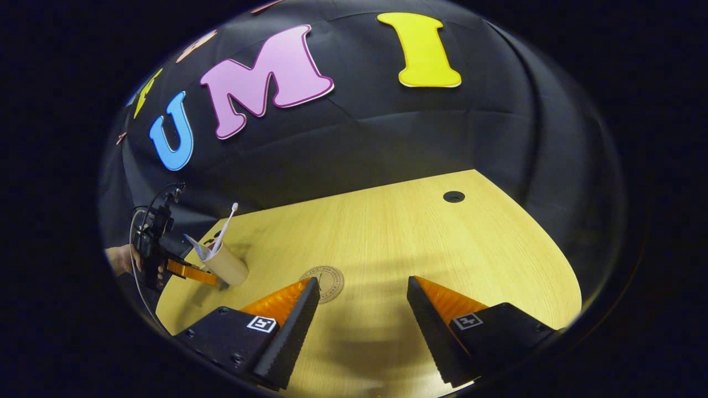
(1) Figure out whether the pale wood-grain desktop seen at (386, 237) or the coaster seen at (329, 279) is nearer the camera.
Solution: the coaster
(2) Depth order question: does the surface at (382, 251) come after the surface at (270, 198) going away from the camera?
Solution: nope
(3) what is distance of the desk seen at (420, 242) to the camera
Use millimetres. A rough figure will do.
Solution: 300 mm
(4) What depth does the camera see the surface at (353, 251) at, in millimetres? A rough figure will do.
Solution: 330 mm
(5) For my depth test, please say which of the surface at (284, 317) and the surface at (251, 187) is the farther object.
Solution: the surface at (251, 187)
